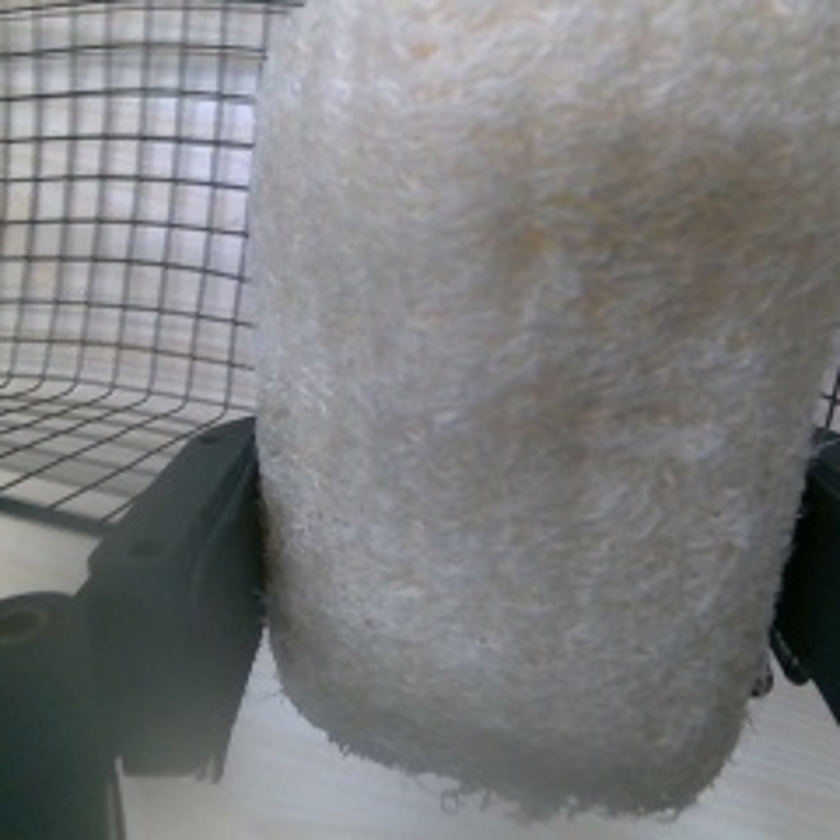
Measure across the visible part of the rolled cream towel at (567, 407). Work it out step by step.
Actual span ≈ 5.3 cm
Edges: (257, 407), (813, 407)
Span in the image = 813 − 257 = 556 px
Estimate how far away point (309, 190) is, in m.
0.06
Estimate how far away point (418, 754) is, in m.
0.08
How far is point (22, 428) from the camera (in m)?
0.25
